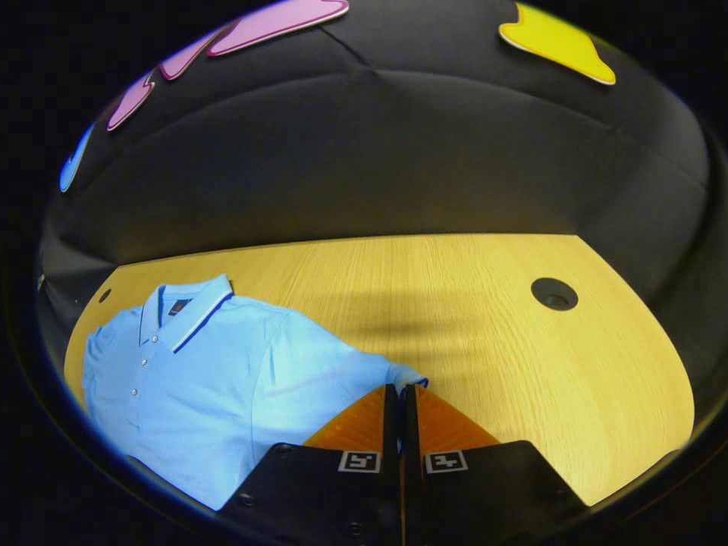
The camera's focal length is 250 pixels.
**Question:** I need to know which is nearer the camera, the shirt @ <215, 378> or the spot at <544, 393>. Answer in JSON.
**Answer:** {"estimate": "spot at <544, 393>"}

**Question:** Please tell me the depth of the spot at <537, 205> as seen from the camera. Report lengths in cm. Round it. Answer in JSON.
**Answer:** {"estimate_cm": 24}

**Question:** Can you measure the spot at <544, 393> to the shirt @ <215, 378> (cm)? Round it. Answer in JSON.
**Answer:** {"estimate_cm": 25}

**Question:** Does the spot at <425, 409> or the spot at <427, 237> sit farther from the camera? Answer in JSON.
**Answer:** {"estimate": "spot at <427, 237>"}

**Question:** By what amount is the spot at <380, 318> deeper than the spot at <255, 371> (cm)? Round it. Answer in JSON.
**Answer:** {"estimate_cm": 4}

**Question:** What's the depth of the spot at <314, 246> in this frame (cm)? Round it. Answer in JSON.
**Answer:** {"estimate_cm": 31}

**Question:** how far the spot at <427, 237> from the spot at <537, 205>
Report lengths in cm. Round it. Answer in JSON.
**Answer:** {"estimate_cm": 15}

